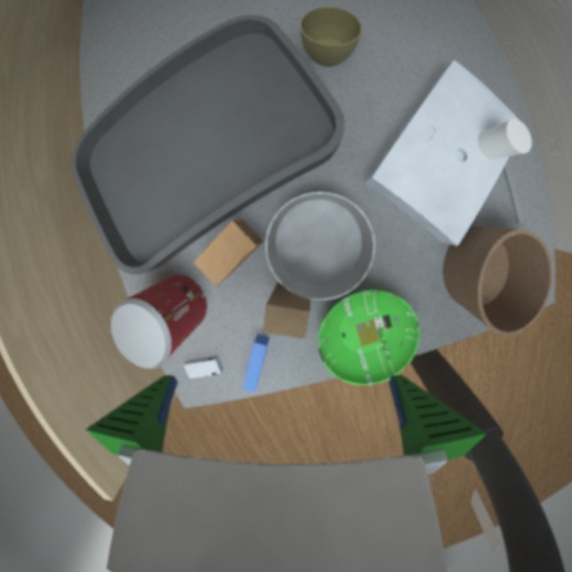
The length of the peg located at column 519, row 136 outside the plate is 2 inches.
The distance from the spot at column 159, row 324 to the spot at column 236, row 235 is 4 inches.
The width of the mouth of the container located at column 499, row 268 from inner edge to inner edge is 4 inches.
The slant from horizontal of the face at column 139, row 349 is 0 degrees.
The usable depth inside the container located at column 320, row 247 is 2 inches.
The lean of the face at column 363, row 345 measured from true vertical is 89 degrees.
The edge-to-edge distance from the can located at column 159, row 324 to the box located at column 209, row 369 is 2 inches.
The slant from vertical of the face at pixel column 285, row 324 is 90 degrees.
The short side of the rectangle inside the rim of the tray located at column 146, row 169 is 8 inches.
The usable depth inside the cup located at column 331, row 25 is 2 inches.
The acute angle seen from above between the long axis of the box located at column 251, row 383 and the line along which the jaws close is 73 degrees.
